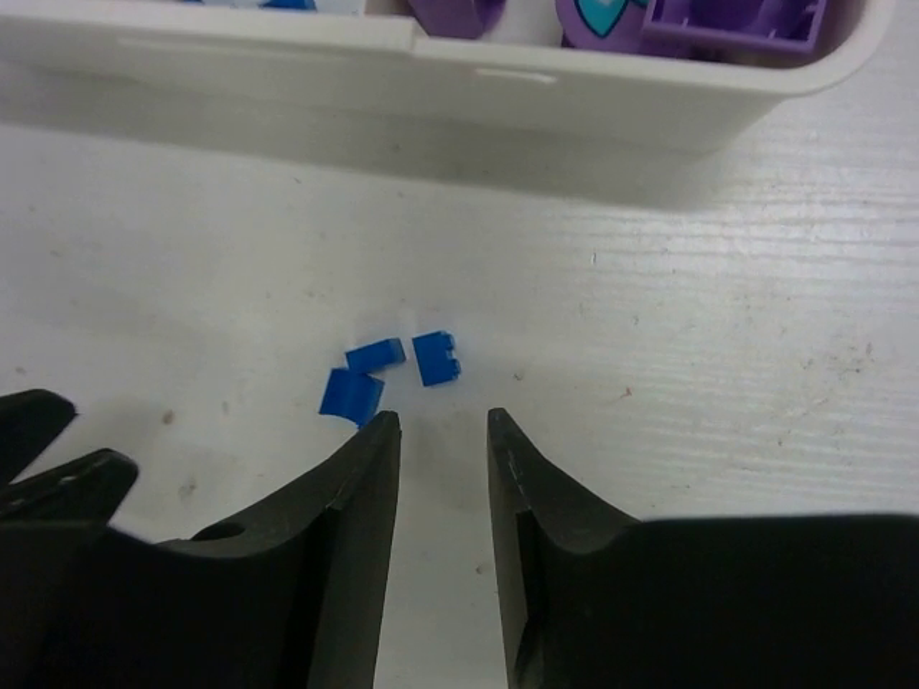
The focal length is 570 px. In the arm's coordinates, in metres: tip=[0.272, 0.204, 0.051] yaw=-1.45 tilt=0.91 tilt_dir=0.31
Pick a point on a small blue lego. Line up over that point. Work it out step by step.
Small blue lego: at (438, 366)
Where the gripper would land: (469, 410)
Gap right in the picture ≈ -0.007 m
Gap up in the picture ≈ 0.014 m
Picture right, in the arm's axes = (cos(yaw), sin(yaw)) = (cos(-1.45), sin(-1.45)) = (0.121, -0.993)
Picture up, in the arm's axes = (-sin(yaw), cos(yaw)) = (0.993, 0.121)
Move = gap right × picture right + gap up × picture up = -0.007 × (0.121, -0.993) + 0.014 × (0.993, 0.121) = (0.013, 0.009) m
New position = tip + move = (0.272, 0.204) + (0.013, 0.009) = (0.285, 0.213) m
Length of the move = √(0.013² + 0.009²) = 0.016 m
Lined up already (within 0.02 m)? 0.016 < 0.02, so yes
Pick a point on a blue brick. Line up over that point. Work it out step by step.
Blue brick: at (371, 358)
Where the gripper would land: (469, 410)
Gap right in the picture ≈ -0.030 m
Gap up in the picture ≈ 0.017 m
Picture right, in the arm's axes = (cos(yaw), sin(yaw)) = (cos(-1.45), sin(-1.45)) = (0.121, -0.993)
Picture up, in the arm's axes = (-sin(yaw), cos(yaw)) = (0.993, 0.121)
Move = gap right × picture right + gap up × picture up = -0.030 × (0.121, -0.993) + 0.017 × (0.993, 0.121) = (0.013, 0.032) m
New position = tip + move = (0.272, 0.204) + (0.013, 0.032) = (0.285, 0.236) m
Length of the move = √(0.013² + 0.032²) = 0.035 m
Lined up already (within 0.02 m)? 0.035 ≥ 0.02, so no
